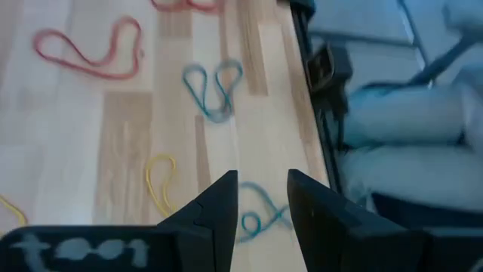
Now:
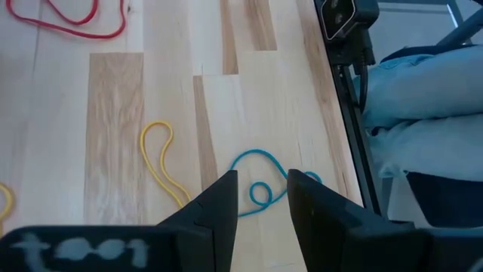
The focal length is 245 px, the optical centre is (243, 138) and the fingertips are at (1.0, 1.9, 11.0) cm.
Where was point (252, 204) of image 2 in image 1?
[243, 231]
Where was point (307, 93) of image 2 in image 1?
[293, 135]
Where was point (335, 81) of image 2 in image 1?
[318, 125]
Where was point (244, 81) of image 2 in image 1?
[239, 122]
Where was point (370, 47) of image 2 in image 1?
[346, 100]
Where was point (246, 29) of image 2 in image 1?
[242, 77]
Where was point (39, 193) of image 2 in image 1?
[50, 217]
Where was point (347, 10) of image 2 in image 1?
[328, 69]
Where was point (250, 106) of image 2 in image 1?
[244, 144]
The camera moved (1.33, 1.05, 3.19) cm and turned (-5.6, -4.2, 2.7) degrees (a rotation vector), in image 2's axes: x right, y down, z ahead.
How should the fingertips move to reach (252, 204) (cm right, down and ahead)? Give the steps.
In image 1: (243, 231)
Lens distortion: small
Without the rotation = (243, 231) rotated by (5.6, 4.2, -2.7) degrees = (264, 204)
Parallax in x = 264 − 252 = 12 px
Pixels from centre = 264 − 243 = 21 px
Depth = (focal length × move right − pixels from centre × move ahead) ÷ parallax = (245 × 1.33 − 21 × 3.19) ÷ 12 = (325.85 − 66.99) ÷ 12 = 258.86 ÷ 12 = 21.6 cm
Right of the camera = (x − centre x) × depth ÷ focal length = (252 − 243) × 21.6 ÷ 245 = 0.8 cm
Down from the camera = (y − centre y) × depth ÷ focal length = (204 − 138) × 21.6 ÷ 245 = 5.8 cm
Offset = (right, down, depth) − fingertips = (0.8, 5.8, 21.6) − (1.0, 1.9, 11.0) = (-0.2, 3.9, 10.6) cm
Would closing now pinch that exact spot? no
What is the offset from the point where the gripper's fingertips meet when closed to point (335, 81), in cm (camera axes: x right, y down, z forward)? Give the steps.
In image 1: (318, 125)
Lens distortion: small
Without the rotation = (318, 125) rotated by (5.6, 4.2, -2.7) degrees = (338, 96)
Parallax in y = 96 − 81 = 15 px
Pixels from centre = 96 − 138 = -42 px
Depth = (focal length × move down − pixels from centre × move ahead) ÷ parallax = (245 × 1.05 − (-42) × 3.19) ÷ 15 = (257.25 − (-133.98)) ÷ 15 = 391.23 ÷ 15 = 26.1 cm
Right of the camera = (x − centre x) × depth ÷ focal length = (335 − 243) × 26.1 ÷ 245 = 9.8 cm
Down from the camera = (y − centre y) × depth ÷ focal length = (81 − 138) × 26.1 ÷ 245 = -6.1 cm
Offset = (right, down, depth) − fingertips = (9.8, -6.1, 26.1) − (1.0, 1.9, 11.0) = (8.8, -8.0, 15.1) cm
Would closing now pinch that exact spot? no
